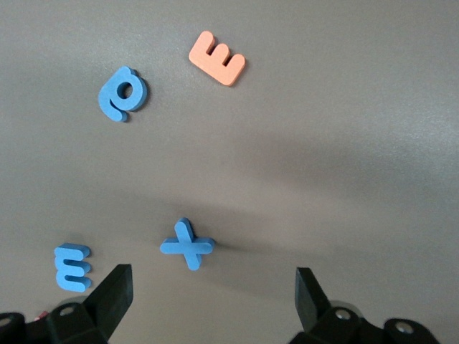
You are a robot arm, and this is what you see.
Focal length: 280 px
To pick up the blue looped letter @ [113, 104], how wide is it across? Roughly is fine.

About 34 millimetres across.

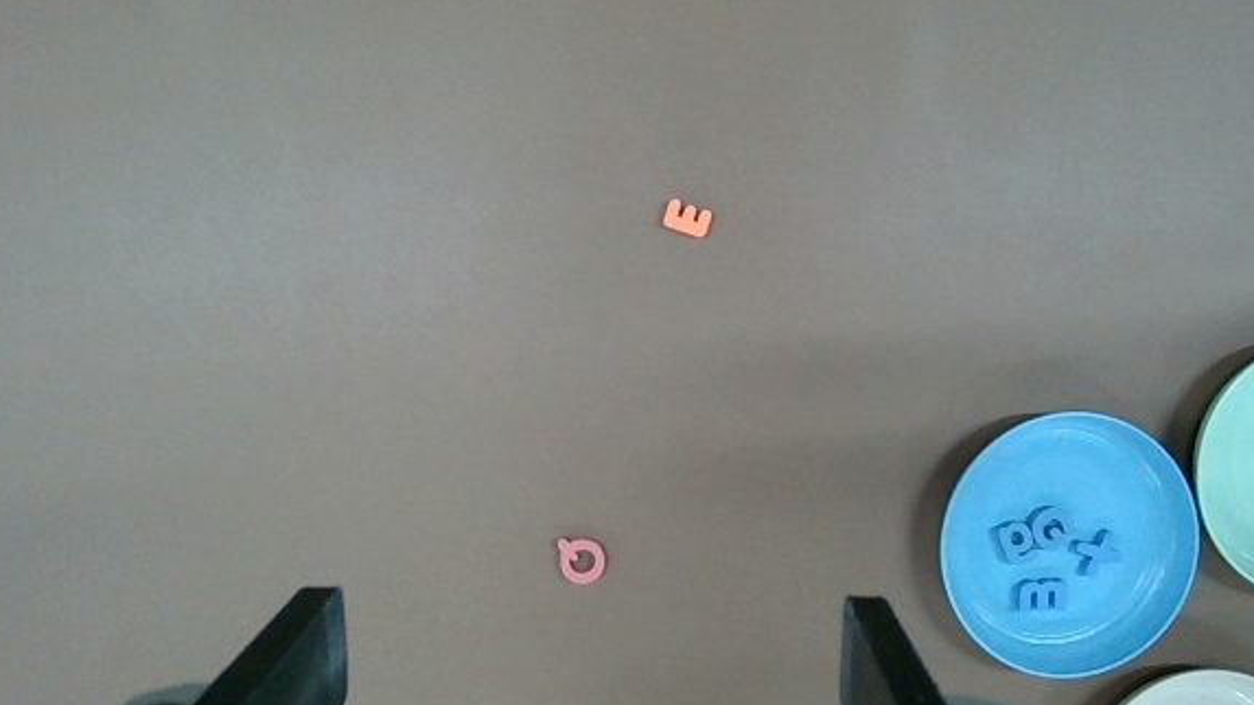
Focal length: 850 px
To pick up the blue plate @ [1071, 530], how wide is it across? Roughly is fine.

About 194 millimetres across.

